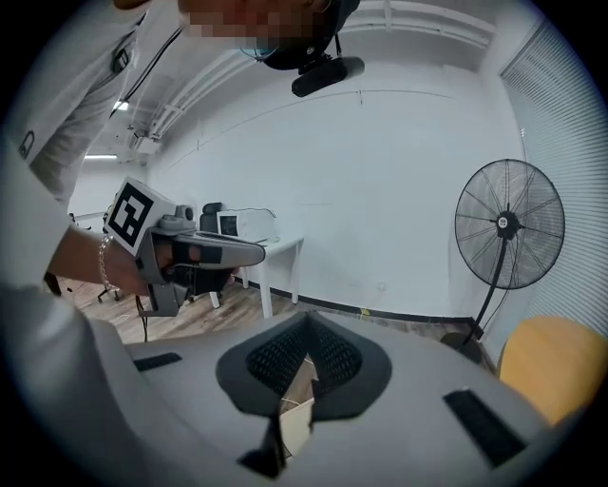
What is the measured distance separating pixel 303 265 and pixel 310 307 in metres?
0.481

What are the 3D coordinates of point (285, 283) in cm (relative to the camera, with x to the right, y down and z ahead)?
(-25.5, 50.7, 167.3)

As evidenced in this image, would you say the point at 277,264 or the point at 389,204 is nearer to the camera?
the point at 389,204

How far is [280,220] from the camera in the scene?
5.021 ft

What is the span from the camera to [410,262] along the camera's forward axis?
1123 millimetres

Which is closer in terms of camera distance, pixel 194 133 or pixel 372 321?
pixel 372 321

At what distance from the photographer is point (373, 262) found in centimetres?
125.3

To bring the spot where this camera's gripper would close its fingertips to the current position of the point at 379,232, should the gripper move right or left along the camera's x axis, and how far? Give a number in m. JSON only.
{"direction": "right", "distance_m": 0.643}

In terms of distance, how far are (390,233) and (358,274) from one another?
48.4cm

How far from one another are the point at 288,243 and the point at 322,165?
0.778 metres

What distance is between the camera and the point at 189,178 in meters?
2.122

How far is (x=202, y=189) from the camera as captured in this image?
199.4cm

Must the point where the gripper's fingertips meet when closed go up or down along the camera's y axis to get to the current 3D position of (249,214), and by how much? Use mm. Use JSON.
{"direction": "up", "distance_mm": 258}

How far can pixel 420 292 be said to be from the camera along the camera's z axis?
3.688 ft

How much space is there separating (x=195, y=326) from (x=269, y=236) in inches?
46.09

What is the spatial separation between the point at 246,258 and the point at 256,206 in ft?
5.232

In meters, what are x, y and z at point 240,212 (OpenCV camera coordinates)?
(-0.509, -0.222, 1.048)

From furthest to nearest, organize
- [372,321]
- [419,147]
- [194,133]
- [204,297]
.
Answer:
[194,133]
[204,297]
[372,321]
[419,147]

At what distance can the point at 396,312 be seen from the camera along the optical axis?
124.4 centimetres

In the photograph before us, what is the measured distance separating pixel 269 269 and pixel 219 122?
2.316 meters

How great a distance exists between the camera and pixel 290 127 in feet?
4.200

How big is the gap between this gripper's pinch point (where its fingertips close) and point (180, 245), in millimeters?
145

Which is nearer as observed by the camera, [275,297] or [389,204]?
[389,204]

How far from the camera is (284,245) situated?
3.724 feet

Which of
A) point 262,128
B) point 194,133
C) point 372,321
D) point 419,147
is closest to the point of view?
point 419,147

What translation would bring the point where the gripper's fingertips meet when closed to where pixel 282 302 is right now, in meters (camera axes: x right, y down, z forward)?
(-0.275, 0.663, 1.487)

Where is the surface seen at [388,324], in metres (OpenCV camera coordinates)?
(0.805, 0.828, 1.209)
